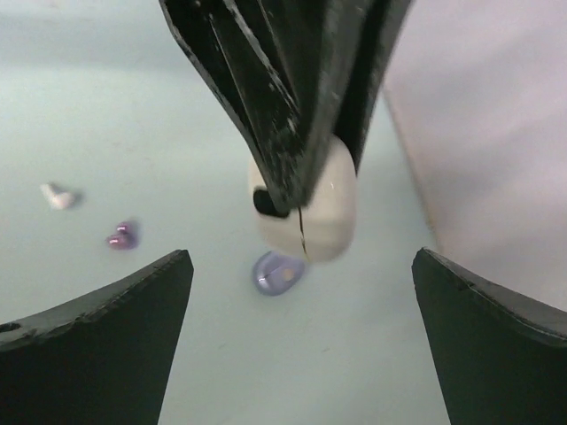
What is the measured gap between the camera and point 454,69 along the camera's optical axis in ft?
1.805

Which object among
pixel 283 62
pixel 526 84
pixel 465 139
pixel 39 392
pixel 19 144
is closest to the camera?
pixel 39 392

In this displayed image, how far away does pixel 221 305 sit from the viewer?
0.419m

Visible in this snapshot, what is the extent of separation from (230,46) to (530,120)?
48.5cm

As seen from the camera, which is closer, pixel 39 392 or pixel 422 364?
pixel 39 392

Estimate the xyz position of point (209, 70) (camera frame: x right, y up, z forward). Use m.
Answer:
(-0.023, 0.044, 0.120)

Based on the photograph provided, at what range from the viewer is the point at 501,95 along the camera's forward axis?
0.493 meters

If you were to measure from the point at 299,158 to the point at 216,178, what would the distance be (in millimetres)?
352

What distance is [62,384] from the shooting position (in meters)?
0.072

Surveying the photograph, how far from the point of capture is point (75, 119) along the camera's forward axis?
417 millimetres

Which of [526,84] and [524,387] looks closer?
[524,387]

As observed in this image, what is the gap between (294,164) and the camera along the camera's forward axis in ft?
0.412

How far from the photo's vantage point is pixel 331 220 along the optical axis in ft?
0.447

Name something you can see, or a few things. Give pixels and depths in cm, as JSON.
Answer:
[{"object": "white case", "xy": [314, 212], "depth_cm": 13.6}]

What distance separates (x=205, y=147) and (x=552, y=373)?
444 millimetres

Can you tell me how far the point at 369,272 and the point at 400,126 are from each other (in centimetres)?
27.3

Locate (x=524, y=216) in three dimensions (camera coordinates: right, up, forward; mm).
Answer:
(320, -5, 485)

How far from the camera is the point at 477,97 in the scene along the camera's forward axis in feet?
1.719
